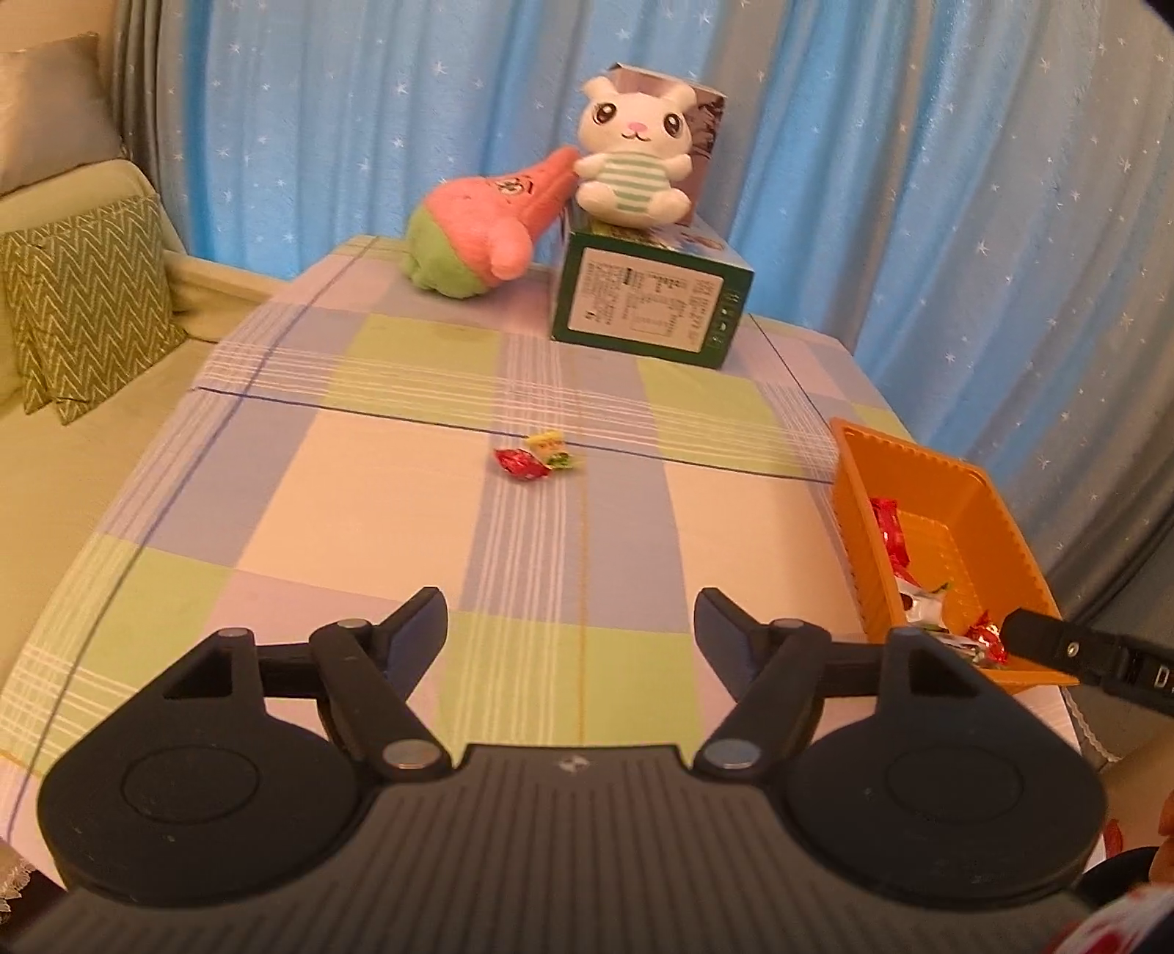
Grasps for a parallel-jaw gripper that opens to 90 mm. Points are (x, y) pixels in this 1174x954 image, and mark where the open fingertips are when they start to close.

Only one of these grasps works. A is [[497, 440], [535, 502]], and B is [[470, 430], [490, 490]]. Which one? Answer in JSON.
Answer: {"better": "A", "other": "slips"}

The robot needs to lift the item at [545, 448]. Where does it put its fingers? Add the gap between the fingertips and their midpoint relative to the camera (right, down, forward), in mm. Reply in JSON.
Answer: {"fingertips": [[522, 429], [542, 488]], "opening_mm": 69, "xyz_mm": [-32, -6, 428]}

